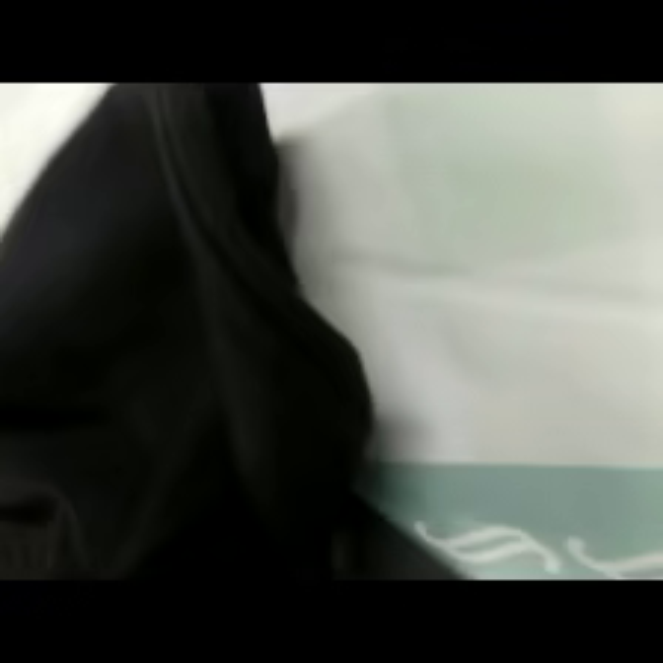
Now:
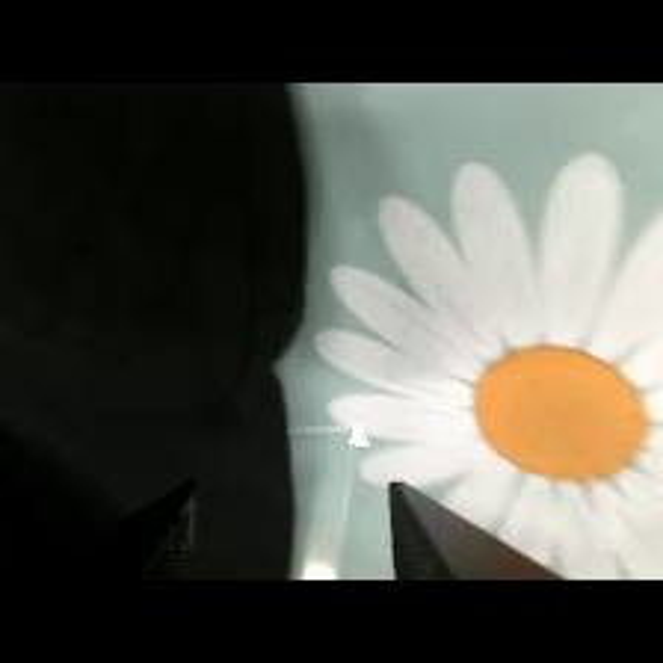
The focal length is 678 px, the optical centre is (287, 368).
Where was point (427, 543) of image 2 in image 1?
on the gripper
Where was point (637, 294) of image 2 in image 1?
out of view
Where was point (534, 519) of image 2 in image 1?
out of view
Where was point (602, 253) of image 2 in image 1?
out of view
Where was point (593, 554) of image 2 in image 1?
out of view
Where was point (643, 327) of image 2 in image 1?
out of view
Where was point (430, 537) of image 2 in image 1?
on the gripper
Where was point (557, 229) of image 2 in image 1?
out of view
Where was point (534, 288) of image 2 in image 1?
out of view
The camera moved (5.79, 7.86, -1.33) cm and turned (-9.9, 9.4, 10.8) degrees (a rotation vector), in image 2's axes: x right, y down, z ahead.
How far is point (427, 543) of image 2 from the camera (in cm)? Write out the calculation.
Same point in image 1: it moves with the camera, so can't triangulate
Depth by eye: about 16.0 cm
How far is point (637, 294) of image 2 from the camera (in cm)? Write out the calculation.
Same point in image 1: out of view, so can't triangulate
Depth by eye: about 15.1 cm
